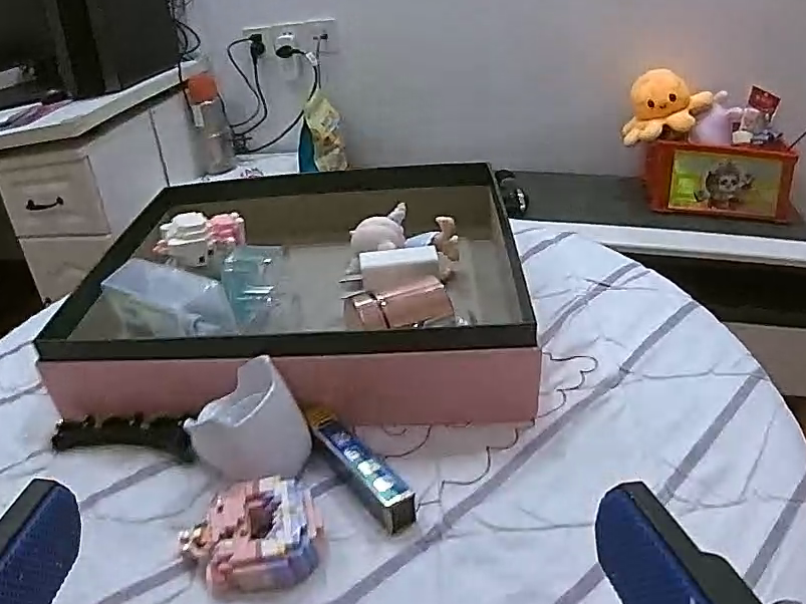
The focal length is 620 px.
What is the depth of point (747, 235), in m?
1.05
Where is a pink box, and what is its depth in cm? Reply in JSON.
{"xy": [299, 378], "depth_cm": 31.6}
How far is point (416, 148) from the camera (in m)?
1.50
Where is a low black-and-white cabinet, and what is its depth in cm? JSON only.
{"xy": [728, 258], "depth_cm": 100.4}
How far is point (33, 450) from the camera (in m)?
0.34
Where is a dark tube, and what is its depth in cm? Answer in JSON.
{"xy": [366, 469], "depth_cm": 28.0}
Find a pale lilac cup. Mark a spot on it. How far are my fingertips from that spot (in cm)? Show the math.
Where the fingertips would meet: at (338, 483), depth ≈ 12.9 cm
Pale lilac cup: at (251, 423), depth ≈ 28.0 cm
Ahead = object depth - fingertip depth = 28.0 - 12.9 = 15.1 cm
Right of the fingertips ≈ -3.8 cm
Down from the fingertips ≈ 1.5 cm
Straight-line distance = sqrt(ahead^2 + right^2 + down^2) = sqrt(15.1^2 + (-3.8)^2 + 1.5^2) = 15.6 cm
